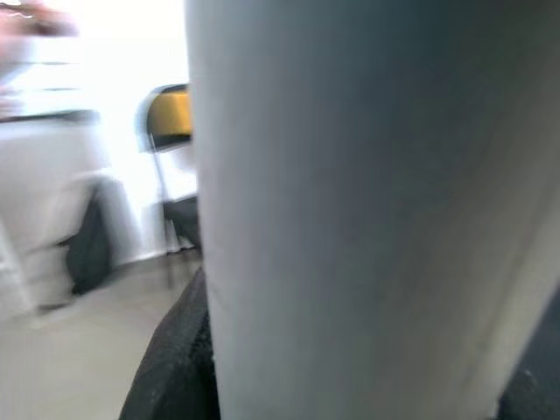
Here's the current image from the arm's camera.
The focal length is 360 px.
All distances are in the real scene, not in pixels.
distance pixel [418, 283] and pixel [238, 311]
Tell me briefly.
Answer: As the crow flies, pixel [418, 283] to pixel [238, 311] is 3.1 cm.
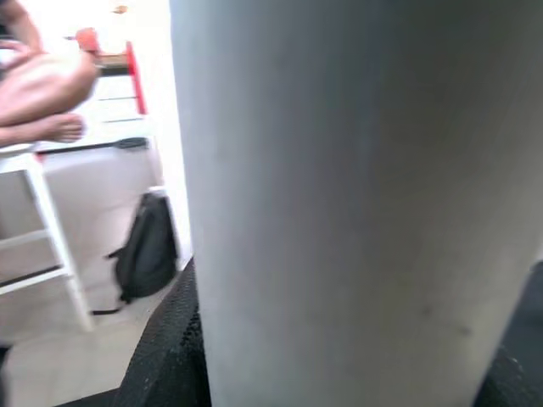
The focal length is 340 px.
distance pixel [184, 143] and the white stool at [53, 222]
Answer in a sentence.
Answer: As the crow flies, pixel [184, 143] to the white stool at [53, 222] is 106.9 cm.
